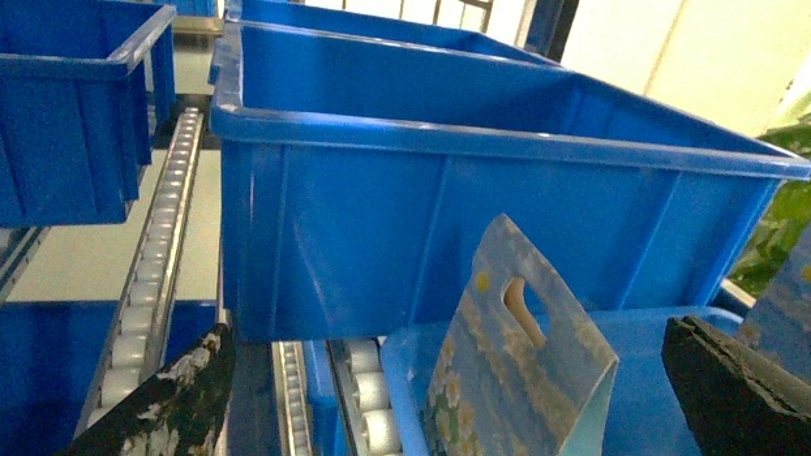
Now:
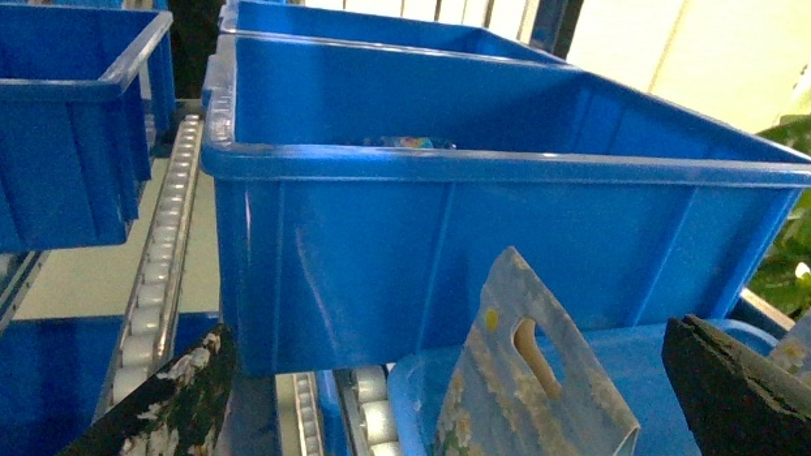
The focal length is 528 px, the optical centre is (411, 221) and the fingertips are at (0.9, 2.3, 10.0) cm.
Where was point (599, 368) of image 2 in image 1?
[583, 313]
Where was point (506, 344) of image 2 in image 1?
[496, 303]
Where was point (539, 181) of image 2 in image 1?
[531, 158]
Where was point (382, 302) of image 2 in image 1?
[377, 274]
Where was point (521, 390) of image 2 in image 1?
[509, 344]
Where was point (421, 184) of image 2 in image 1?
[419, 155]
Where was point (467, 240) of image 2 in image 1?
[460, 214]
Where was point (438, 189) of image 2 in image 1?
[435, 162]
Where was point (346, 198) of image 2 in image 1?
[347, 166]
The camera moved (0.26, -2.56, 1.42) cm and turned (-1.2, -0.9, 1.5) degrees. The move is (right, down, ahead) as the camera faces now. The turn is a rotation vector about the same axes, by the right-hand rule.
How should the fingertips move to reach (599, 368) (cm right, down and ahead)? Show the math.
Match in image 1: (583, 313)
Lens distortion: small
With the camera's turn undone = (583, 313) rotated by (1.2, 0.9, -1.5) degrees = (594, 297)
Shift in y = 297 − 368 = -71 px
Pixels from centre = 297 − 221 = 76 px
Depth = (focal length × move down − pixels from centre × move ahead) / shift = (528 × (-2.56) − 76 × 1.42) / (-71) = (-1351.68 − 107.92) / (-71) = -1459.6 / (-71) = 20.6 cm
Right of the camera = (x − centre x) × depth / focal length = (599 − 411) × 20.6 / 528 = 7.3 cm
Down from the camera = (y − centre y) × depth / focal length = (368 − 221) × 20.6 / 528 = 5.7 cm
From the fingertips = (right, down, depth) − fingertips = (7.3, 5.7, 20.6) − (0.9, 2.3, 10.0) = (6.4, 3.4, 10.6) cm
Is that point where the fingertips would close? no
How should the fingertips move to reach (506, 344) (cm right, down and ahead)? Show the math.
Match in image 1: (496, 303)
Lens distortion: small
With the camera's turn undone = (496, 303) rotated by (1.2, 0.9, -1.5) degrees = (506, 290)
Shift in y = 290 − 344 = -54 px
Pixels from centre = 290 − 221 = 69 px
Depth = (focal length × move down − pixels from centre × move ahead) / shift = (528 × (-2.56) − 69 × 1.42) / (-54) = (-1351.68 − 97.98) / (-54) = -1449.66 / (-54) = 26.8 cm
Right of the camera = (x − centre x) × depth / focal length = (506 − 411) × 26.8 / 528 = 4.8 cm
Down from the camera = (y − centre y) × depth / focal length = (344 − 221) × 26.8 / 528 = 6.2 cm
From the fingertips = (right, down, depth) − fingertips = (4.8, 6.2, 26.8) − (0.9, 2.3, 10.0) = (3.9, 3.9, 16.8) cm
Is that point where the fingertips would close? no
